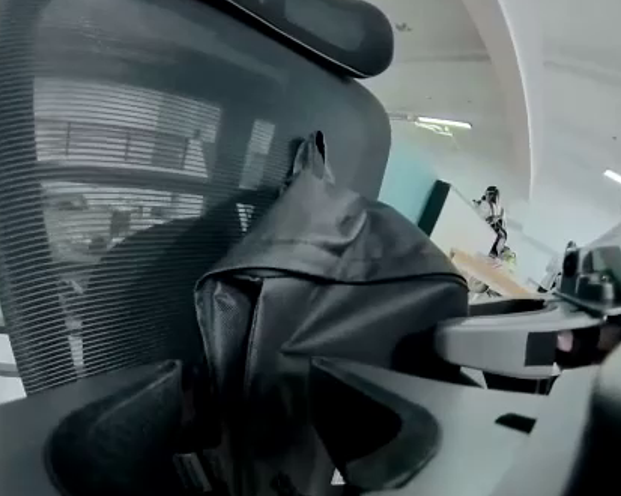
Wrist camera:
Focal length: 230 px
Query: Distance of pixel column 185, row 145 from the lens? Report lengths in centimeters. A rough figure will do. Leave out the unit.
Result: 16
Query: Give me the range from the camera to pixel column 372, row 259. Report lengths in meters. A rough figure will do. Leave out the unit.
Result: 0.14
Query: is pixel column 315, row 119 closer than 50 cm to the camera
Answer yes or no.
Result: yes
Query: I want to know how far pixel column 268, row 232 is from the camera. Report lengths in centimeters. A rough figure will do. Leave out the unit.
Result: 11
